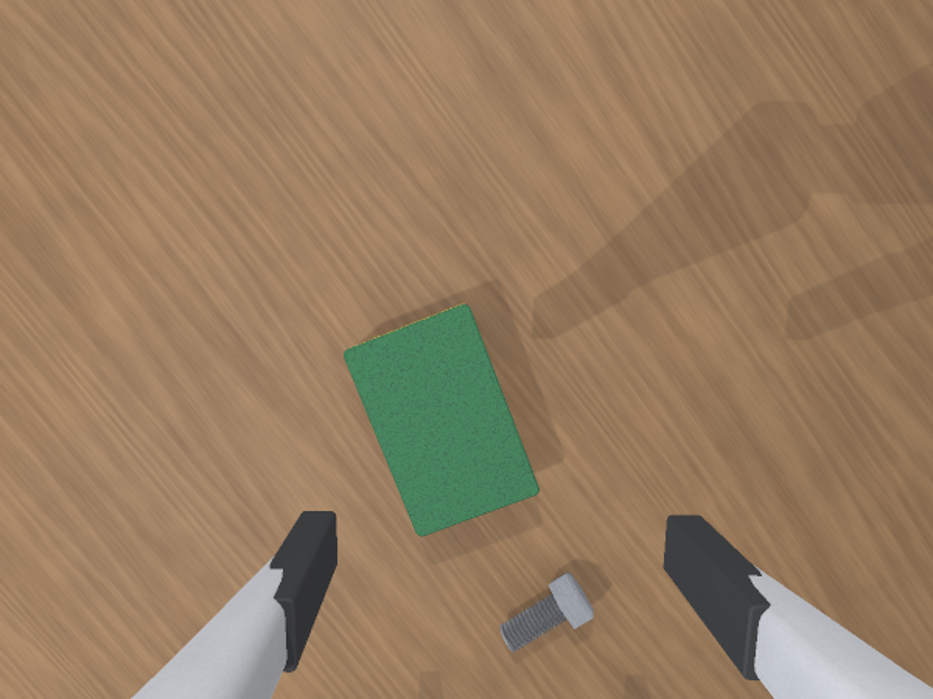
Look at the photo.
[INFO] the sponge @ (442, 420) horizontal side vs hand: left
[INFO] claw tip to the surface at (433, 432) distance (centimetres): 11
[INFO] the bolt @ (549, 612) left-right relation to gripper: right
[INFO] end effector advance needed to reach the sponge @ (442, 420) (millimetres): 109
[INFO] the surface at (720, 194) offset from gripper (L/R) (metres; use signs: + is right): 0.13
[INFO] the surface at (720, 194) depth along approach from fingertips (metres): 0.14
